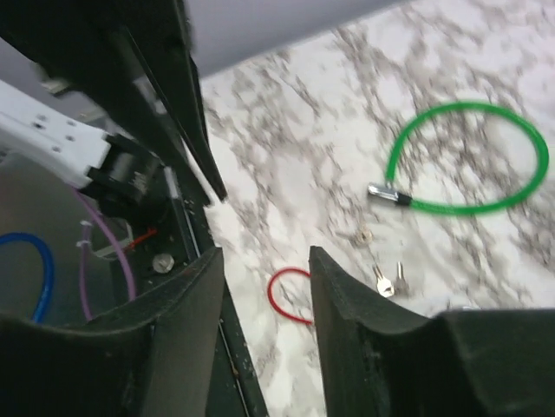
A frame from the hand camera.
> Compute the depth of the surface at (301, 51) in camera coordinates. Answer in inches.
25.0 inches
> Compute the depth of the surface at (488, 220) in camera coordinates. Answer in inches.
17.4 inches
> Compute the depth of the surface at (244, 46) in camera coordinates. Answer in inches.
26.3 inches
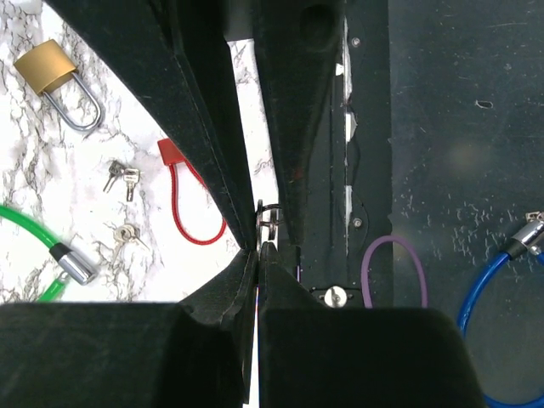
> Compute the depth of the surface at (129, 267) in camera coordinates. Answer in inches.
16.2 inches
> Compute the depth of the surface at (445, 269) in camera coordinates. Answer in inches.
17.5 inches
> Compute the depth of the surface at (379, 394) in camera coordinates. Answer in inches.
1.1 inches
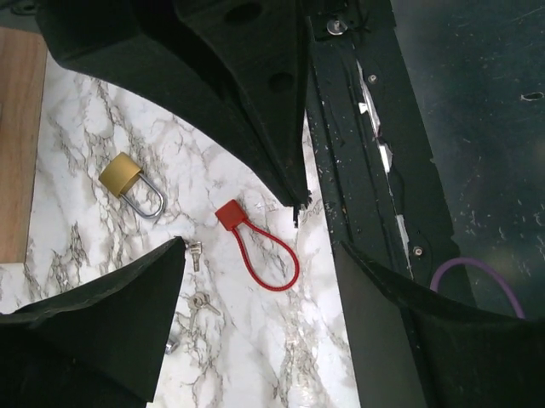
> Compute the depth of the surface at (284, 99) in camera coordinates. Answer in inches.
4.0 inches
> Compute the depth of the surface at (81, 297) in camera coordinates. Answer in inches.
3.3 inches
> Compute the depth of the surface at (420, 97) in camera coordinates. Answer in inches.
17.4 inches
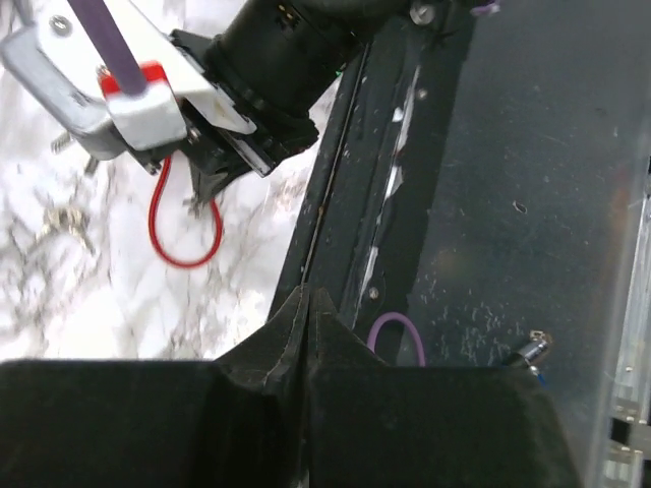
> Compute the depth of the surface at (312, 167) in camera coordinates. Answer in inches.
16.3 inches
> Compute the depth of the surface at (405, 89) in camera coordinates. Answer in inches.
18.1 inches
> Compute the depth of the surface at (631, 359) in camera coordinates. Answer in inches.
23.2 inches
